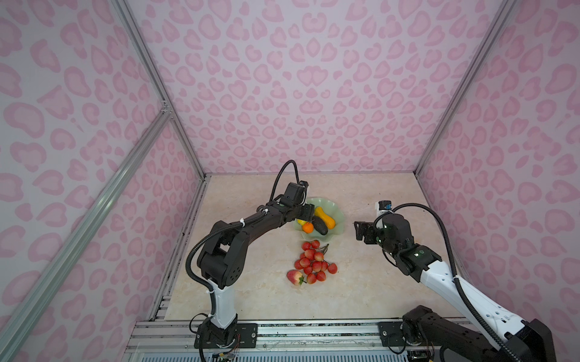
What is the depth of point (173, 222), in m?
1.018
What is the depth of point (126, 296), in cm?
74.4
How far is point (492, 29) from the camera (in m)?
0.749
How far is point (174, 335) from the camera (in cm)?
76.4
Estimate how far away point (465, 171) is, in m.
0.936
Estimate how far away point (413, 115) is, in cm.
101.8
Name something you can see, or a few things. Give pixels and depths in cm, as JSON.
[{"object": "red fake strawberry", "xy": [296, 277], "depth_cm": 83.4}, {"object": "diagonal aluminium frame bar", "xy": [133, 154], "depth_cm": 74.7}, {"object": "aluminium base rail", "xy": [292, 337], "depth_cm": 75.5}, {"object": "red fake grape bunch", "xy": [311, 261], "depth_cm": 86.7}]
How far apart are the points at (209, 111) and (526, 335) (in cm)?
118.5
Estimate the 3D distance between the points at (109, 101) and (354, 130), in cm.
92.3
